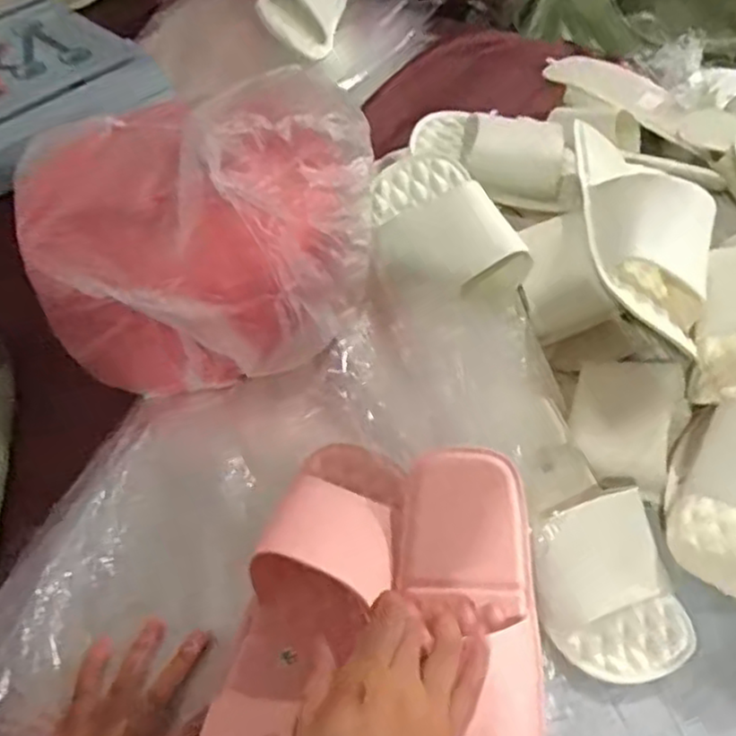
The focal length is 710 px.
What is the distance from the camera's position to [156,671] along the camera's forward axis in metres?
0.466

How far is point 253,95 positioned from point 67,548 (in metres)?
0.351

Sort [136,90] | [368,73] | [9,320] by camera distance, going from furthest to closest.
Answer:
[368,73]
[136,90]
[9,320]

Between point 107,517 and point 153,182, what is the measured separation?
26.5cm

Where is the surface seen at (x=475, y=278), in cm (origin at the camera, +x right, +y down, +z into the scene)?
(8.2, -6.8, 54.1)

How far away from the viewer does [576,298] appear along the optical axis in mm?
581

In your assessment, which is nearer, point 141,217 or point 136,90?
point 141,217

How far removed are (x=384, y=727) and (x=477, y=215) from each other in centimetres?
36.8

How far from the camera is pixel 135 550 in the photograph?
1.621 ft

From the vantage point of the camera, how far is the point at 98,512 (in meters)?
0.508

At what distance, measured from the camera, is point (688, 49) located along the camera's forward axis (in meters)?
0.895

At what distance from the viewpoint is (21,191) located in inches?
23.13

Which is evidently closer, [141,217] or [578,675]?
[578,675]

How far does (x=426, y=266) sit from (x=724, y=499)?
266 millimetres

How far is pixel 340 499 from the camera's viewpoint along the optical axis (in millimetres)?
492

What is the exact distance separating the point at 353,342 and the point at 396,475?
0.334 feet

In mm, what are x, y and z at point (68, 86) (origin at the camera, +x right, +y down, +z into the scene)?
(-327, -307, 775)

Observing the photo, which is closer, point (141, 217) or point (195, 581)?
point (195, 581)

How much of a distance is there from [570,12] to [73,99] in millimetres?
750

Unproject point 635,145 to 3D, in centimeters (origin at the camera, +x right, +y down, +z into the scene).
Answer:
(29.1, -24.3, 77.8)

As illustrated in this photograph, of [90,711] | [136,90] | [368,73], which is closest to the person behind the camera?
[90,711]

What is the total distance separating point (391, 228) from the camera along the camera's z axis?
0.577 metres

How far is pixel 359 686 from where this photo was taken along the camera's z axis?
1.141ft
